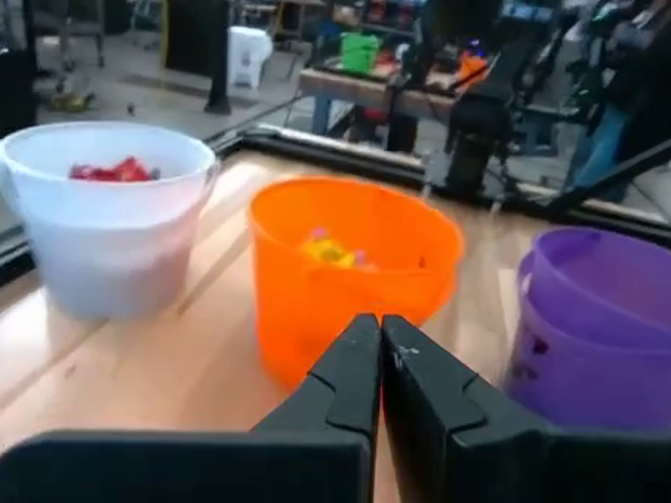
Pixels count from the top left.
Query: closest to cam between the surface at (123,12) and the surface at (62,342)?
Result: the surface at (62,342)
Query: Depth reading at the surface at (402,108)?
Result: approximately 5.7ft
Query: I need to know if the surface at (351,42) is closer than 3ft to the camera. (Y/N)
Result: N
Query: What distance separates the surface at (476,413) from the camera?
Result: approximately 0.2ft
